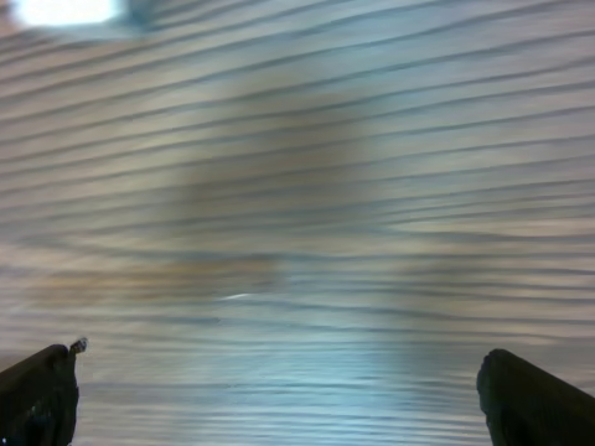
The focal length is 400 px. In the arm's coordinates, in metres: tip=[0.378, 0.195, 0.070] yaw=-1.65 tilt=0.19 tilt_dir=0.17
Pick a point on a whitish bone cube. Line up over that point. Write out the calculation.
Whitish bone cube: pixel (74, 19)
Spot straight below the gripper: (297, 261)
Offset right in the picture ~ -0.068 m
Offset up in the picture ~ 0.088 m
Picture right, in the arm's axes = (cos(yaw), sin(yaw)) = (cos(-1.65), sin(-1.65)) = (-0.079, -0.997)
Picture up, in the arm's axes = (-sin(yaw), cos(yaw)) = (0.997, -0.079)
Move = offset right * picture right + offset up * picture up = -0.068 * (-0.079, -0.997) + 0.088 * (0.997, -0.079) = (0.093, 0.061) m
Goal = tip + move = (0.378, 0.195) + (0.093, 0.061) = (0.471, 0.256) m
Length of the move = sqrt(0.093**2 + 0.061**2) = 0.111 m
Lined up before moving (within 0.02 m)? 0.111 >= 0.02, so no
